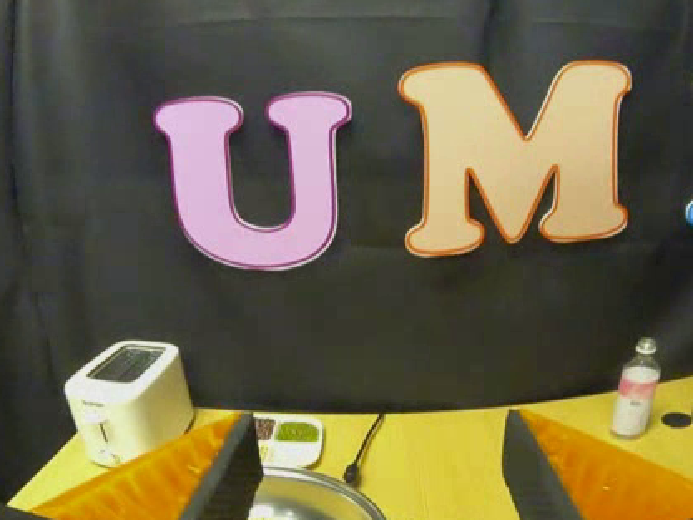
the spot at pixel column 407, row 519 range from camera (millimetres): 607
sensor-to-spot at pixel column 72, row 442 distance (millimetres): 744
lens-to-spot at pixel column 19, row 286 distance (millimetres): 804
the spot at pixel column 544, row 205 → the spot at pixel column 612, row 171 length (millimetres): 122
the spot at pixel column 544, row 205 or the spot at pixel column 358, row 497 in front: spot at pixel column 358, row 497
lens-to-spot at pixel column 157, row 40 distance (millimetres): 735
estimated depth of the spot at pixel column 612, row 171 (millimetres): 714
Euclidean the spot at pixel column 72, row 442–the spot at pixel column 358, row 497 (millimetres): 519
